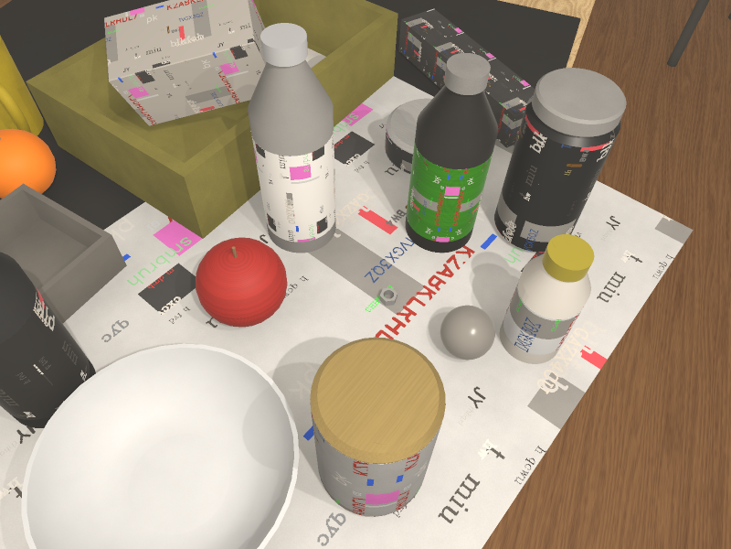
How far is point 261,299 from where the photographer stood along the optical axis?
1.415ft

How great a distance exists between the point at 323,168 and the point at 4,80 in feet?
1.085

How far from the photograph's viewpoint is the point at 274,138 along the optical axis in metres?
0.415

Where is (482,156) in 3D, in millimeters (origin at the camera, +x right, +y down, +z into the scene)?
(87, -87, 437)

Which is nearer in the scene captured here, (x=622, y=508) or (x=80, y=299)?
(x=80, y=299)

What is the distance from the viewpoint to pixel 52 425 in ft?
1.227

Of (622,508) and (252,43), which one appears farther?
(622,508)

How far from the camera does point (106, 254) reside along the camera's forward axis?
1.562 feet

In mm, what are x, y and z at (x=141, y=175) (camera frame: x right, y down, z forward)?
(-194, -86, 512)

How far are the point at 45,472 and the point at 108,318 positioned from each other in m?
0.138

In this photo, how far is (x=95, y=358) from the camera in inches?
17.74

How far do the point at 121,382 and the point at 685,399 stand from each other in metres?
1.050

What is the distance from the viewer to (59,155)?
1.921 ft

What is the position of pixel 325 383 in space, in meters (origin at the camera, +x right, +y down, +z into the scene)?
(-0.022, 0.059, 0.322)

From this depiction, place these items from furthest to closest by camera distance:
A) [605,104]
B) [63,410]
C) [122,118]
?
[122,118] > [605,104] > [63,410]

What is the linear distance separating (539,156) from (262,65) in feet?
0.841

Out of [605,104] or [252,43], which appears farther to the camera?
[252,43]

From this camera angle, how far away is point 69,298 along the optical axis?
46.2cm

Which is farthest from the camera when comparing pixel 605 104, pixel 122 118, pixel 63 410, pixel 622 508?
pixel 622 508

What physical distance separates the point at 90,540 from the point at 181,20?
0.412m

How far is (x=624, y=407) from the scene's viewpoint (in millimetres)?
1093

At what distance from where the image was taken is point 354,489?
0.344 metres

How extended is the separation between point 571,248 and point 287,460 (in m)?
0.228
